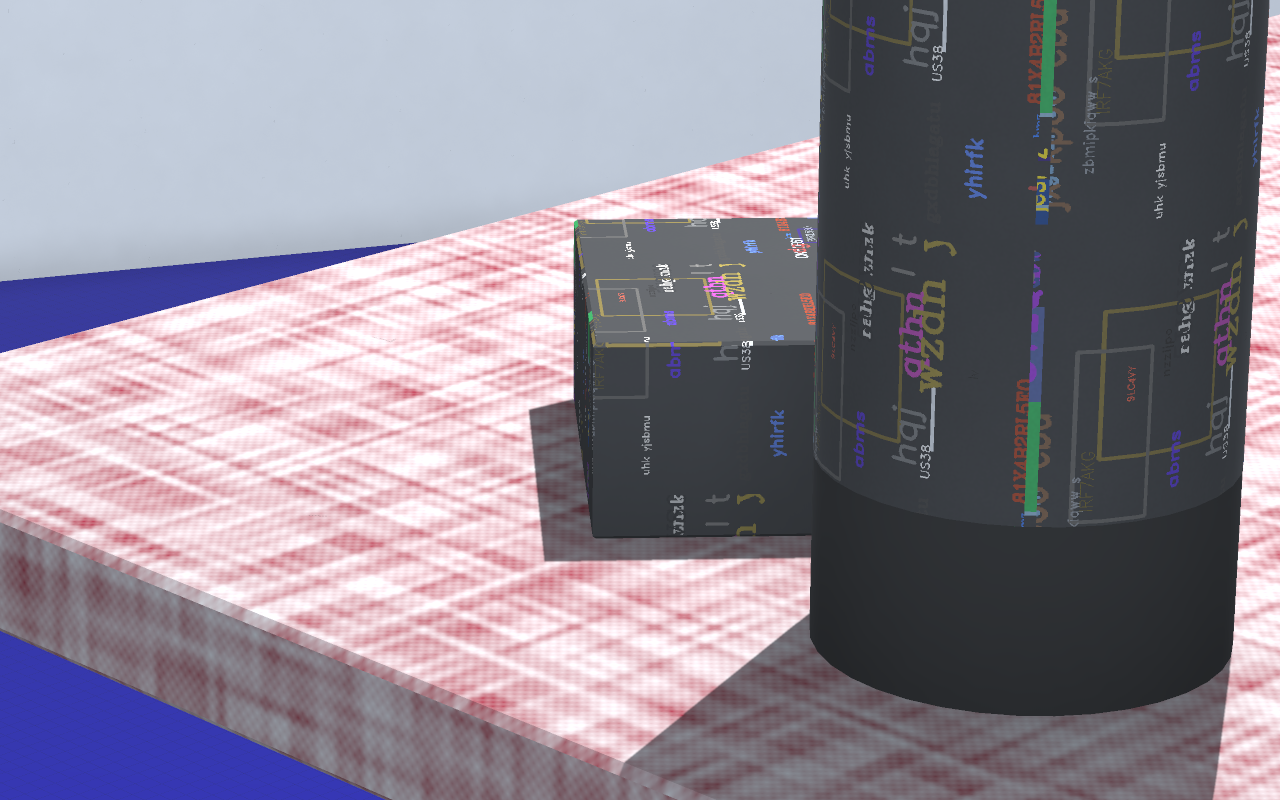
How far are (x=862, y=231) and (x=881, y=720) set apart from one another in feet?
0.318

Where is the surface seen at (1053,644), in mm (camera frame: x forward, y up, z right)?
(828, -48, 82)

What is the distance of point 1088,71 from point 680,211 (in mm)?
391

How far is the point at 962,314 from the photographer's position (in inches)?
31.87

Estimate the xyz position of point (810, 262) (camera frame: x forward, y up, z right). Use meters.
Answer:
(0.970, 0.032, 0.039)

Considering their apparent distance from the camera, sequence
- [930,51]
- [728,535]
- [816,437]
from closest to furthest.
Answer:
[930,51], [816,437], [728,535]

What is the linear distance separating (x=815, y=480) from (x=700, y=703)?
54 millimetres

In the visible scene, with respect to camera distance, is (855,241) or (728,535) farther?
(728,535)

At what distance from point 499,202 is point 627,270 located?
243.4 centimetres

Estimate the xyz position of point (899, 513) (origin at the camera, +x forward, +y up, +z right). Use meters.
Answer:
(0.830, -0.022, 0.051)

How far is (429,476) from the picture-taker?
3.163ft

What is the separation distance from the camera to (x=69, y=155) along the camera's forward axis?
3256 mm

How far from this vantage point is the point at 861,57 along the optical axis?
81.1 centimetres

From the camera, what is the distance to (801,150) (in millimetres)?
1237

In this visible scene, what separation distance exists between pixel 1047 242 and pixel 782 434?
0.133 m

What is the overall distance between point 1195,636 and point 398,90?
8.286ft

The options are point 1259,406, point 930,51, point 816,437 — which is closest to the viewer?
point 930,51

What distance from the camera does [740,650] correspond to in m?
0.864

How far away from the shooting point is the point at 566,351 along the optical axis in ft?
3.456

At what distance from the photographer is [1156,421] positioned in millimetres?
818

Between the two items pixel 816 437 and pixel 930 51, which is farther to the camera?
pixel 816 437

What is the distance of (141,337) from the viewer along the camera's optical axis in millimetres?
1062

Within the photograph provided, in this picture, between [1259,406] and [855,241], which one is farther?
[1259,406]
